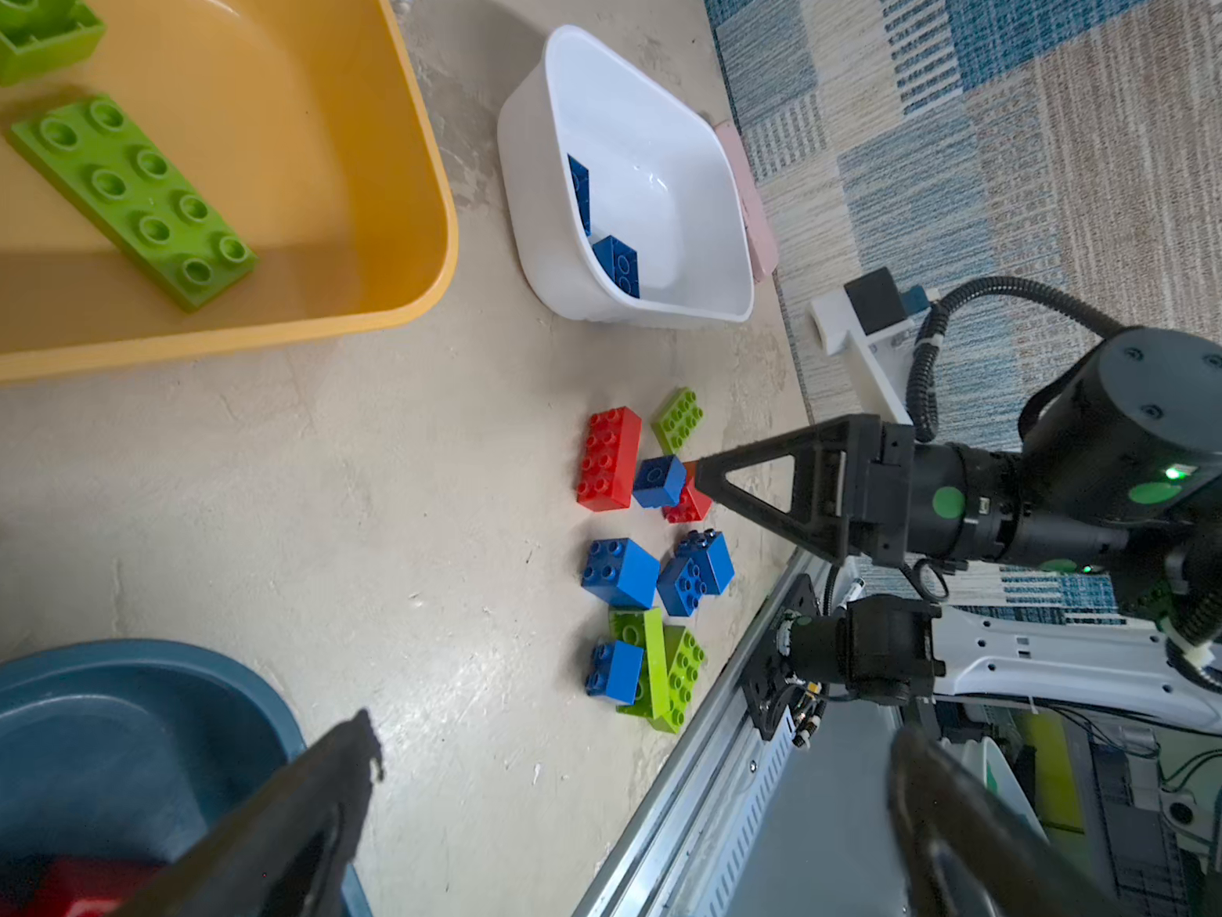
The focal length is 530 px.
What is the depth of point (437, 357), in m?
0.277
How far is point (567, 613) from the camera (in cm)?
32.1
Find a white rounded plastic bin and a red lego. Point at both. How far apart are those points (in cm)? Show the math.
White rounded plastic bin: at (585, 106), depth ≈ 36.8 cm
Red lego: at (611, 452), depth ≈ 35.1 cm
Difference in the image plane ≈ 22.8 cm
Depth difference = 36.8 - 35.1 = 1.7 cm
Straight-line distance = √(difference in the image plane² + depth difference²) = √(22.8² + 1.7²) = 22.9 cm
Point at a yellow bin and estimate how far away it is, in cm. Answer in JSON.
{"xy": [272, 92], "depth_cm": 23.1}
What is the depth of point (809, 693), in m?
0.563
